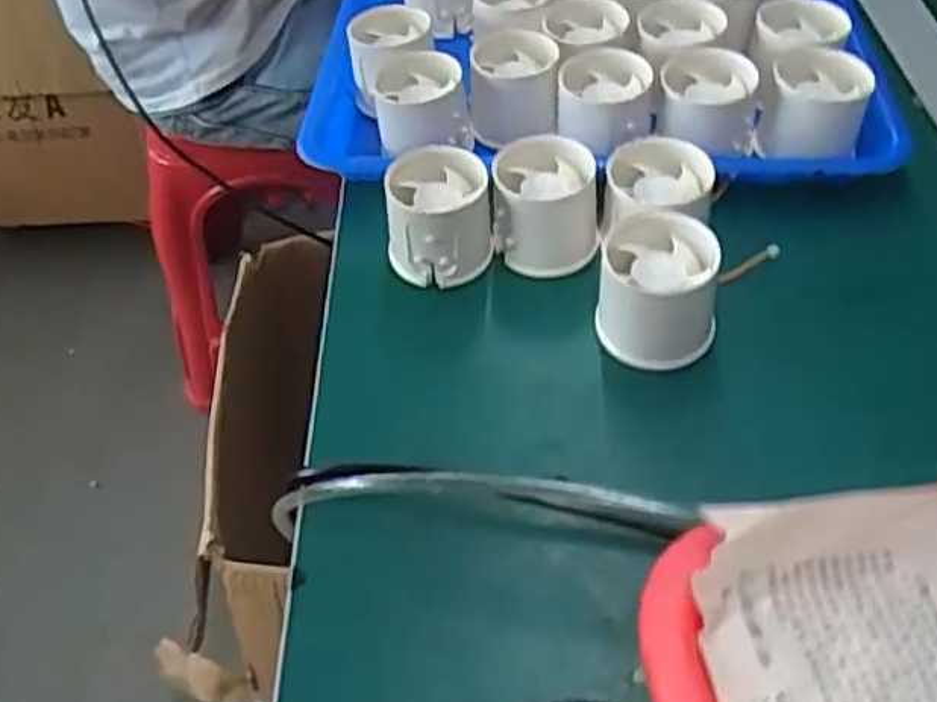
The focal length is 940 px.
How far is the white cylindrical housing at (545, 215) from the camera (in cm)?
49.4
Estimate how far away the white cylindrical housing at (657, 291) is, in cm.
44.2
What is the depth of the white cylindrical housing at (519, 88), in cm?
57.7
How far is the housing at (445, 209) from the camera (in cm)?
49.7
